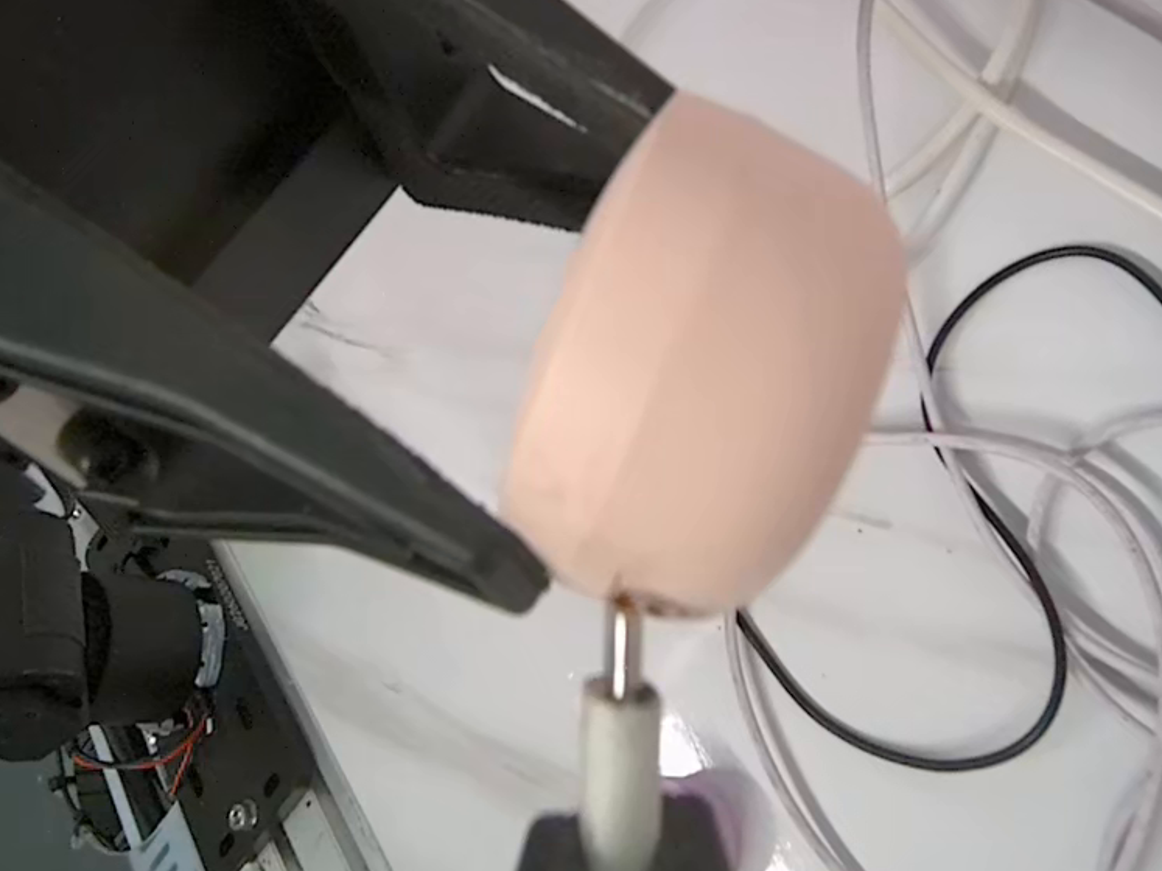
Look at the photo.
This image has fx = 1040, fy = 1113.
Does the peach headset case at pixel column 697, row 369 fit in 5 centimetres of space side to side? yes
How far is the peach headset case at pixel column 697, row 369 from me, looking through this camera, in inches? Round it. about 3 inches
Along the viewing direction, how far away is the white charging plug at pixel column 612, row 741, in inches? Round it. about 3 inches
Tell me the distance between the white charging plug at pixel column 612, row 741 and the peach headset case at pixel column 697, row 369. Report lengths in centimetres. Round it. about 3 centimetres
